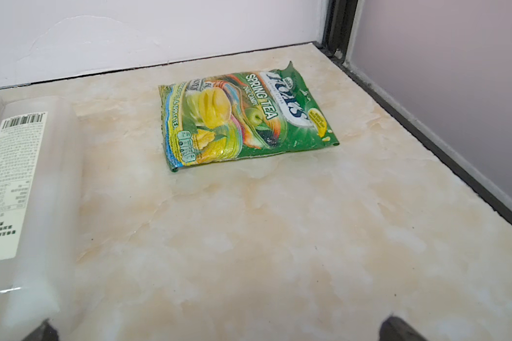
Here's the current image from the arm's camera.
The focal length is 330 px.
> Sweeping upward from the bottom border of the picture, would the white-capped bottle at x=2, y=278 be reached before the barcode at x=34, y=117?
yes
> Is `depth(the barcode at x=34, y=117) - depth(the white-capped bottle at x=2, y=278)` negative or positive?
positive
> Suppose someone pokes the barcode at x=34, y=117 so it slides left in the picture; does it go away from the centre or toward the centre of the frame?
away from the centre
